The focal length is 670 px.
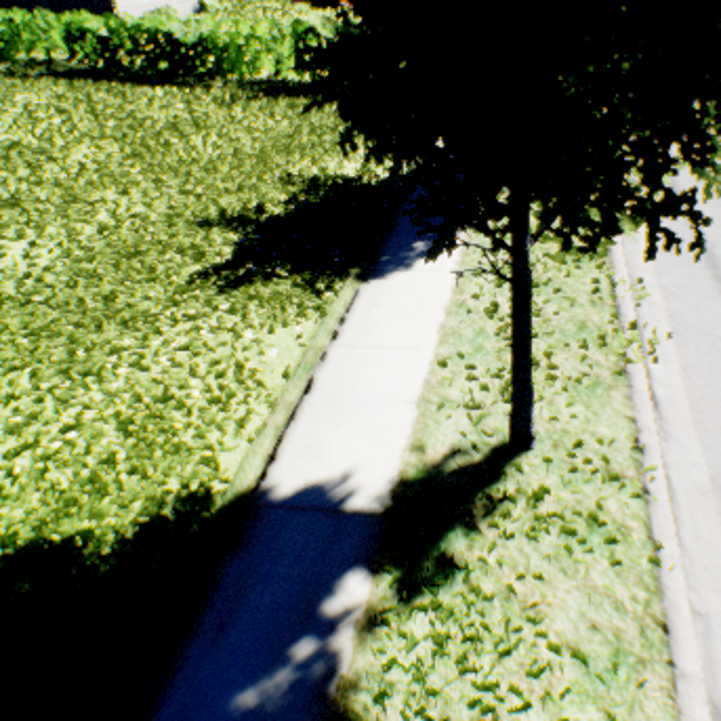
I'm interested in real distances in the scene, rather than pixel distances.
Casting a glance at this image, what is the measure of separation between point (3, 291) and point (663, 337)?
7767mm

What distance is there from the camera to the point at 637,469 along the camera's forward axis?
5335 millimetres

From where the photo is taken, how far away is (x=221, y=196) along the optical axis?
1108 cm

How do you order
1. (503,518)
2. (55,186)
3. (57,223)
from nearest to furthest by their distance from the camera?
(503,518), (57,223), (55,186)

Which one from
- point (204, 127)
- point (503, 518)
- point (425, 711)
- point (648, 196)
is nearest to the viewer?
point (648, 196)

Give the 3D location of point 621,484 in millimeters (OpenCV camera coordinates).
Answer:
(2029, 935, 5187)

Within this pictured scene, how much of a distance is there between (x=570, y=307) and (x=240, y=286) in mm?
4125

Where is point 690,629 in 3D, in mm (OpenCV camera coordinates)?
(2061, 1645, 4235)

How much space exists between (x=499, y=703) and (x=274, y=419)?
3246 millimetres

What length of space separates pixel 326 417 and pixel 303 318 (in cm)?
195

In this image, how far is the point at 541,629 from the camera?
433 cm

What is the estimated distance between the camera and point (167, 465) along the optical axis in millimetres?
6146

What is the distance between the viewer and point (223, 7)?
25615 mm

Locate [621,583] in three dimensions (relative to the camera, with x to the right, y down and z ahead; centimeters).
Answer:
(176, 146, 457)

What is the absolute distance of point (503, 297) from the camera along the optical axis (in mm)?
7773

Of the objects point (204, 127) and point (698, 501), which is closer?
point (698, 501)

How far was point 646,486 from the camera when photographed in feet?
17.0

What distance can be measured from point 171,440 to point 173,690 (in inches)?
94.3

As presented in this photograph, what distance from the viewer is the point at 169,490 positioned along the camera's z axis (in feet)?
19.4

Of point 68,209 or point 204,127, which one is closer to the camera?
point 68,209

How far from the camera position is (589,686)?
4077 mm

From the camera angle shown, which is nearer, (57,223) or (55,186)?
(57,223)

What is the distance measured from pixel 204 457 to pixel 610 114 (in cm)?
461
